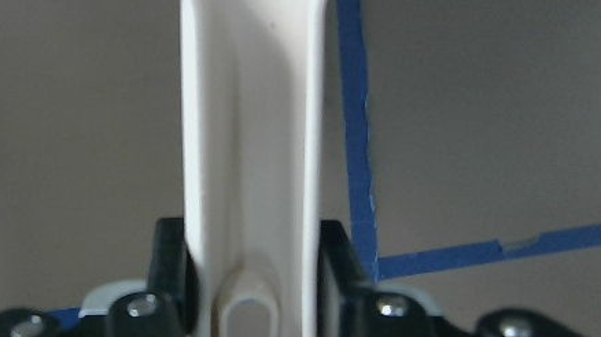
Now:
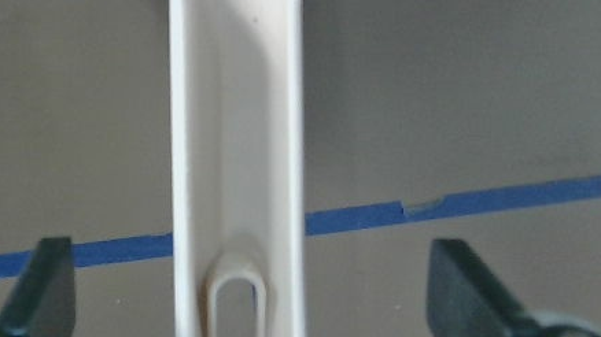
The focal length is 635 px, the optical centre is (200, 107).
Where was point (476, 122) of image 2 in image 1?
[570, 162]
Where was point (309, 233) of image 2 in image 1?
[411, 273]
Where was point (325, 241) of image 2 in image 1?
[427, 281]
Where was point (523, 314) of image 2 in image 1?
on the gripper
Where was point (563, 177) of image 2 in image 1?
out of view
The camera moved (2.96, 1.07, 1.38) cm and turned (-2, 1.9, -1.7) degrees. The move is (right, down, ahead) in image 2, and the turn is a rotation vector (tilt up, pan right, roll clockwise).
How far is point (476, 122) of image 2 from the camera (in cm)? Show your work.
Same point in image 1: (570, 162)
Lens distortion: small
Without the rotation = (570, 162) rotated by (2, -1.9, 1.7) degrees = (540, 149)
Shift in x = 540 - 476 = 64 px
Pixels from centre = 540 - 200 = 340 px
Depth = (focal length * move right - pixels from centre * move ahead) / shift = (635 * 2.96 - 340 * 1.38) / 64 = (1879.6 - 469.2) / 64 = 1410.4 / 64 = 22.0 cm
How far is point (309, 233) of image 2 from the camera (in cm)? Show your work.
Same point in image 1: (411, 273)
Lens distortion: small
Without the rotation = (411, 273) rotated by (2, -1.9, 1.7) degrees = (382, 254)
Shift in x = 382 - 309 = 73 px
Pixels from centre = 382 - 200 = 182 px
Depth = (focal length * move right - pixels from centre * move ahead) / shift = (635 * 2.96 - 182 * 1.38) / 73 = (1879.6 - 251.16) / 73 = 1628.44 / 73 = 22.3 cm
